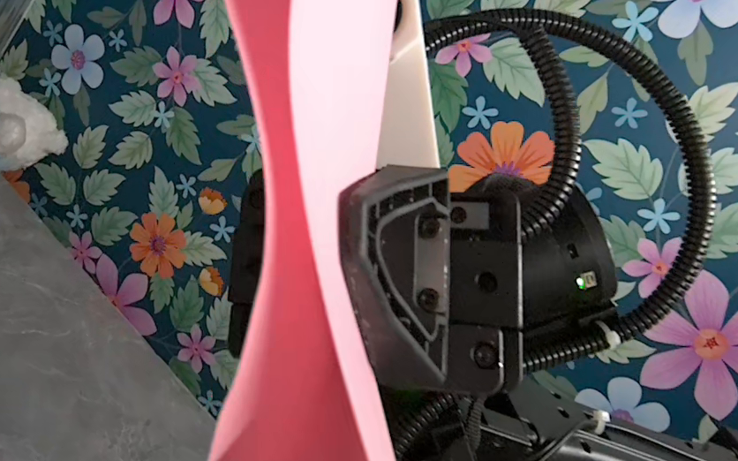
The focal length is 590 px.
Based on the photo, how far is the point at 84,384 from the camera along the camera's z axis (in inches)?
24.36

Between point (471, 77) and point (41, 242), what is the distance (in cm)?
55.8

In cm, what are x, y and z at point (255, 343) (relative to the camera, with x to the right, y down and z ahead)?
(-2.3, 2.0, 11.4)

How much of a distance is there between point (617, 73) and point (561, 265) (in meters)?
0.428

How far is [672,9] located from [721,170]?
15.3 centimetres

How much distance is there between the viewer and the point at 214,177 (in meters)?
0.750

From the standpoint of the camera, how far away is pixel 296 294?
11.4 centimetres

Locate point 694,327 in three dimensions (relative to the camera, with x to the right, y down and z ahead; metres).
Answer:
(0.317, 0.087, 0.695)

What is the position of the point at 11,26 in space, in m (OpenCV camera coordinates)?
(-0.501, -0.268, 0.727)

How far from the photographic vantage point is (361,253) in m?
0.154

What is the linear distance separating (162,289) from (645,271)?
0.580 metres

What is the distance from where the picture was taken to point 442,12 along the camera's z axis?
2.179 feet

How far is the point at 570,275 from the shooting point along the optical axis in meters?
0.292

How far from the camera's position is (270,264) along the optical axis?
4.42 inches

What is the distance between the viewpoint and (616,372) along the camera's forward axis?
721 mm

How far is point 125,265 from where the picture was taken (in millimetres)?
809
